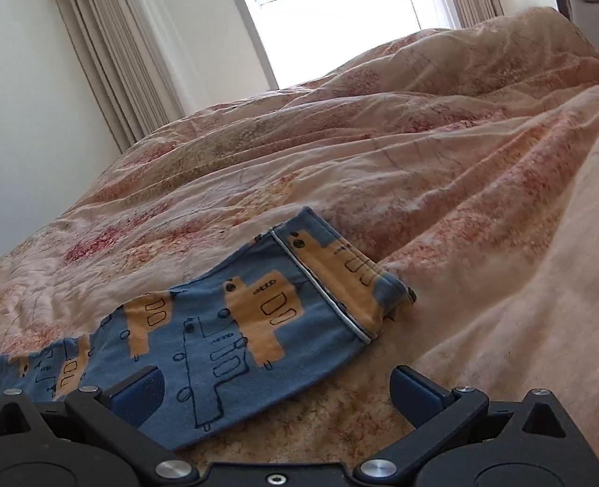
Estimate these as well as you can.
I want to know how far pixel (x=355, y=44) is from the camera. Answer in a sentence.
Relative to the camera, pixel (x=355, y=44) sits at a depth of 281.0 cm.

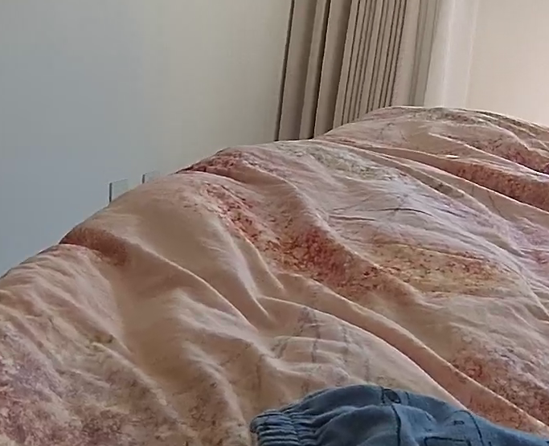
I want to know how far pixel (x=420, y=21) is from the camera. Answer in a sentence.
Relative to the camera, pixel (x=420, y=21) sits at a depth of 257.2 cm.

